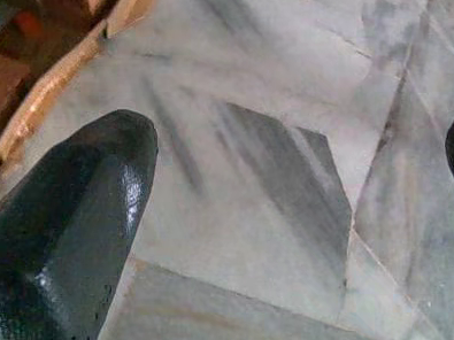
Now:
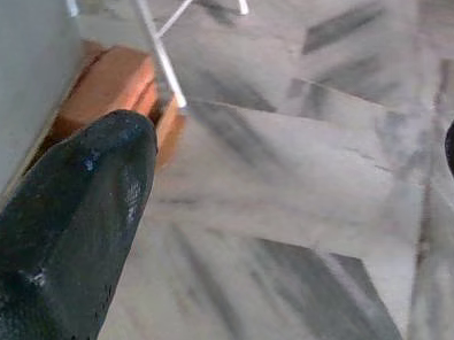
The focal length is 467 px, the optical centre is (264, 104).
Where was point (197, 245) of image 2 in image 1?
[166, 100]
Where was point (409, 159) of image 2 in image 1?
[390, 49]
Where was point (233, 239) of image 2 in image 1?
[203, 100]
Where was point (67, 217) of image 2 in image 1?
on the gripper
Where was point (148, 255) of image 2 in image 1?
[116, 103]
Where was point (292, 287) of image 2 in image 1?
[255, 152]
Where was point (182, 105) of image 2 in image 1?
out of view
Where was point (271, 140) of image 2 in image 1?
[255, 9]
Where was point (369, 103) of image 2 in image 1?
out of view
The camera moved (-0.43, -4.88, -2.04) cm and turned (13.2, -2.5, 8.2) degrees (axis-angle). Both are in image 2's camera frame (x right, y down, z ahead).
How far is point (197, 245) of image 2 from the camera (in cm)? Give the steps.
Same point in image 1: (166, 100)
Lens distortion: small
With the camera's turn undone = (166, 100) rotated by (-13.2, 2.5, -8.2) degrees = (193, 222)
Shift in y = 222 - 245 = -23 px
Pixels from centre = 222 - 104 = 118 px
Depth = (focal length * move down - pixels from centre * move ahead) / shift = (467 * (-4.88) - 118 * (-2.04)) / (-23) = (-2278.96 - (-240.72)) / (-23) = -2038.24 / (-23) = 88.6 cm
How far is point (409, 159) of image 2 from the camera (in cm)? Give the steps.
Same point in image 1: (390, 49)
Lens distortion: small
With the camera's turn undone = (390, 49) rotated by (-13.2, 2.5, -8.2) degrees = (410, 138)
Shift in y = 138 - 159 = -21 px
Pixels from centre = 138 - 104 = 34 px
Depth = (focal length * move down - pixels from centre * move ahead) / shift = (467 * (-4.88) - 34 * (-2.04)) / (-21) = (-2278.96 - (-69.36)) / (-21) = -2209.6 / (-21) = 105.2 cm
